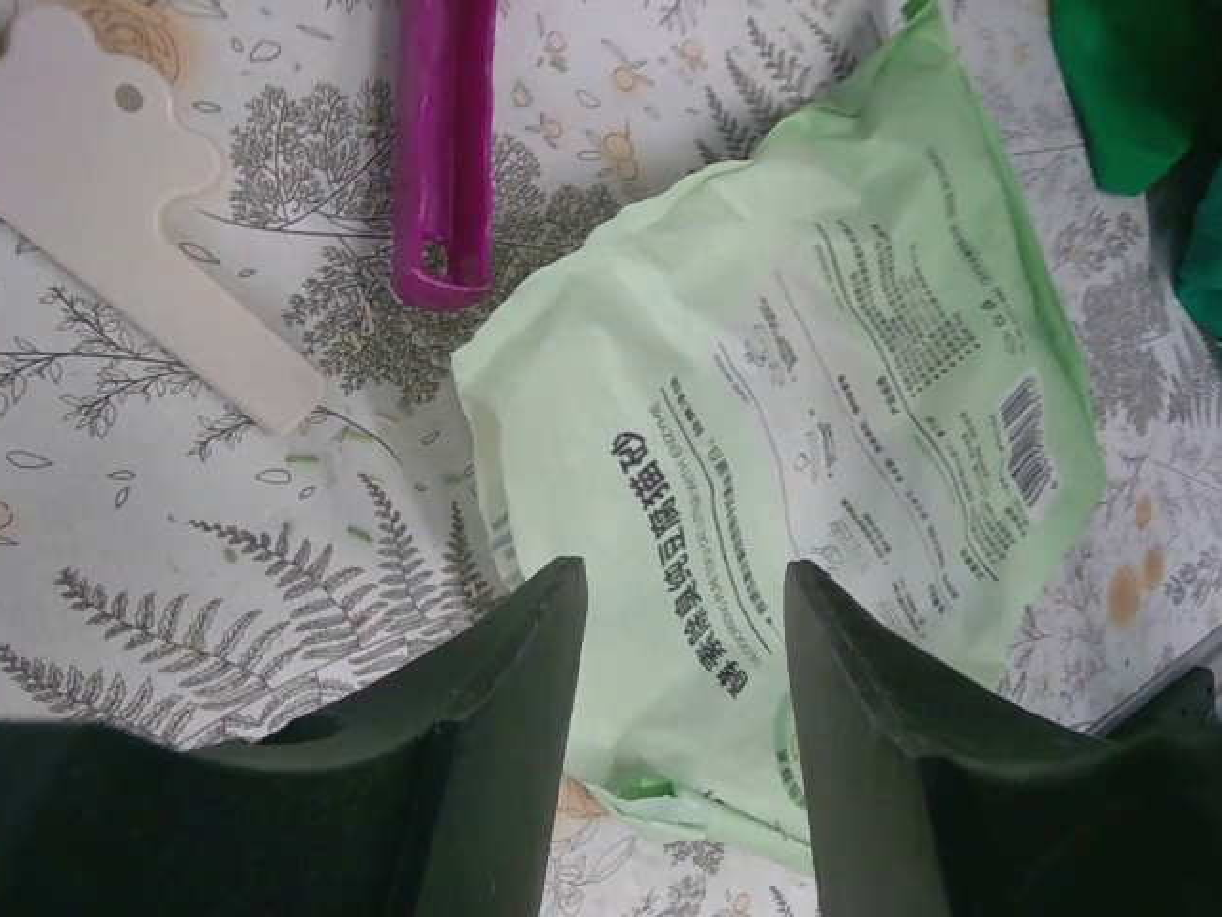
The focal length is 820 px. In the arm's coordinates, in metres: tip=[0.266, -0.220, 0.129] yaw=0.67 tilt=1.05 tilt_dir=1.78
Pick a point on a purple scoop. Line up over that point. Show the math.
Purple scoop: pixel (447, 234)
Going straight down, the gripper lands at: (441, 534)
Error right in the picture ~ -0.007 m
Error up in the picture ~ 0.082 m
Picture right, in the arm's axes = (cos(yaw), sin(yaw)) = (cos(0.67), sin(0.67)) = (0.784, 0.621)
Picture up, in the arm's axes = (-sin(yaw), cos(yaw)) = (-0.621, 0.784)
Move = error right * picture right + error up * picture up = -0.007 * (0.784, 0.621) + 0.082 * (-0.621, 0.784) = (-0.056, 0.060) m
Goal = tip + move = (0.266, -0.220) + (-0.056, 0.060) = (0.210, -0.160) m
Distance to move = sqrt((-0.056)**2 + 0.060**2) = 0.082 m
Lined up already (within 0.02 m)? 0.082 >= 0.02, so no
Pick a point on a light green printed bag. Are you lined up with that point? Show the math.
Light green printed bag: pixel (774, 386)
Going straight down, the gripper lands at: (441, 534)
Error right in the picture ~ 0.109 m
Error up in the picture ~ 0.049 m
Picture right, in the arm's axes = (cos(yaw), sin(yaw)) = (cos(0.67), sin(0.67)) = (0.784, 0.621)
Picture up, in the arm's axes = (-sin(yaw), cos(yaw)) = (-0.621, 0.784)
Move = error right * picture right + error up * picture up = 0.109 * (0.784, 0.621) + 0.049 * (-0.621, 0.784) = (0.055, 0.106) m
Goal = tip + move = (0.266, -0.220) + (0.055, 0.106) = (0.321, -0.114) m
Distance to move = sqrt(0.055**2 + 0.106**2) = 0.119 m
Lined up (within 0.02 m)? 0.119 >= 0.02, so no
